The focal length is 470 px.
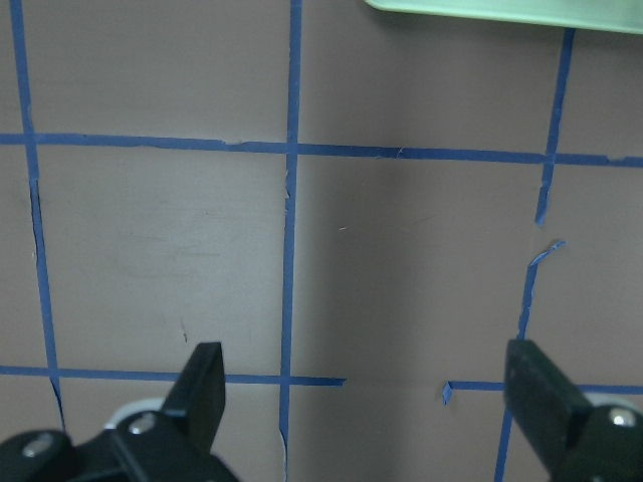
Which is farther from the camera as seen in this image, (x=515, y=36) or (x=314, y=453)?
(x=314, y=453)

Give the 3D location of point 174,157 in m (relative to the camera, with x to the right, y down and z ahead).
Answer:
(-0.143, -0.076, 0.432)

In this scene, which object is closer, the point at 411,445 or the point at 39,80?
the point at 39,80

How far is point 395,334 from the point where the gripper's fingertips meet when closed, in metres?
0.329

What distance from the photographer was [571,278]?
0.466 m

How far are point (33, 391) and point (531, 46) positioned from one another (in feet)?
1.940

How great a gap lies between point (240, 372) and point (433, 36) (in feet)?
1.218

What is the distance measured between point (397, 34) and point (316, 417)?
386 mm

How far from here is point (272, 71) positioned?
415 mm

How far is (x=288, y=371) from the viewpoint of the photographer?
0.486 m

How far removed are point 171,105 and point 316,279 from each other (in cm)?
21.0

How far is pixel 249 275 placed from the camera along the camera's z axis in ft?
1.510

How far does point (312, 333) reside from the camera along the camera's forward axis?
0.476m

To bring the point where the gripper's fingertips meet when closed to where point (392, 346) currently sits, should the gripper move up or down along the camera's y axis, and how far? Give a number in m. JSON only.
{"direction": "down", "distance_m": 0.071}

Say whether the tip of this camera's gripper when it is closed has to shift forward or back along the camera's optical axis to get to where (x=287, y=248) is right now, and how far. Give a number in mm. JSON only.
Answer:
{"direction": "forward", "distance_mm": 296}

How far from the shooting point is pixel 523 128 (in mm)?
430

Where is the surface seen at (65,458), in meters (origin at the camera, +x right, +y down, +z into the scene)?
(-0.053, 0.044, 0.093)

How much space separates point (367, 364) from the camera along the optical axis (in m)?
0.485

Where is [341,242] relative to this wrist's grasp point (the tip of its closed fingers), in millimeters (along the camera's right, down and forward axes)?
(0, -36, 295)

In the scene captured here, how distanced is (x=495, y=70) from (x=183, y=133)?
28.6 centimetres

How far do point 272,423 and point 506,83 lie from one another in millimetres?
409

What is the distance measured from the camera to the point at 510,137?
0.432 meters

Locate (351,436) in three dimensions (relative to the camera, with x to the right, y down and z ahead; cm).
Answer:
(2.3, 21.2, 50.5)

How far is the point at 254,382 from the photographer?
0.488m
